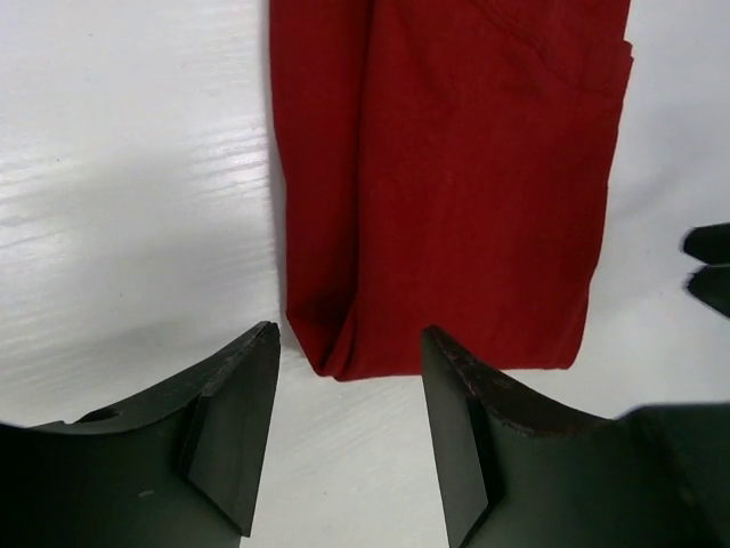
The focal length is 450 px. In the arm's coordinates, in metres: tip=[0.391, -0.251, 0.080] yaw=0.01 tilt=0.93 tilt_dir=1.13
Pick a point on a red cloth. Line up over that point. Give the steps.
Red cloth: pixel (447, 128)
Where the gripper would land: (289, 307)
Offset right in the image ≈ 0.081 m
Offset up in the image ≈ 0.085 m
Image right, in the arm's axes = (cos(yaw), sin(yaw)) = (cos(0.01), sin(0.01)) = (1.000, 0.010)
Image up, in the arm's axes = (-sin(yaw), cos(yaw)) = (-0.010, 1.000)
Move = offset right * image right + offset up * image up = 0.081 * (1.000, 0.010) + 0.085 * (-0.010, 1.000) = (0.080, 0.086) m
Goal = tip + move = (0.391, -0.251) + (0.080, 0.086) = (0.471, -0.165) m
Distance to move = sqrt(0.080^2 + 0.086^2) = 0.117 m
Already lined up (within 0.02 m)? 0.117 >= 0.02, so no
